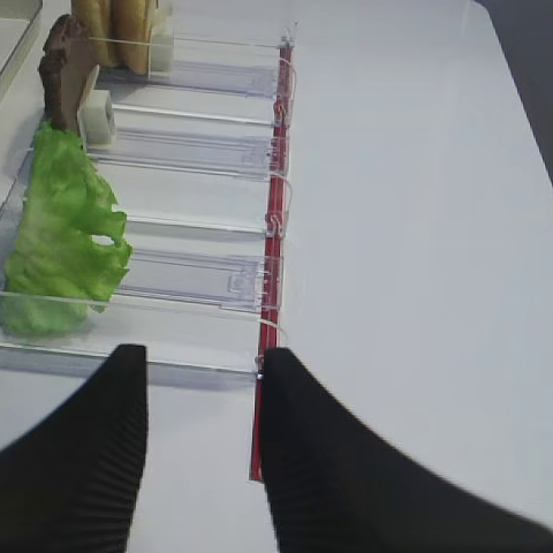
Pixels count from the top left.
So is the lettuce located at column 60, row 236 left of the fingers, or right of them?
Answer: left
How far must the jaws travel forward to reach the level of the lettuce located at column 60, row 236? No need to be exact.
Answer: 7 inches
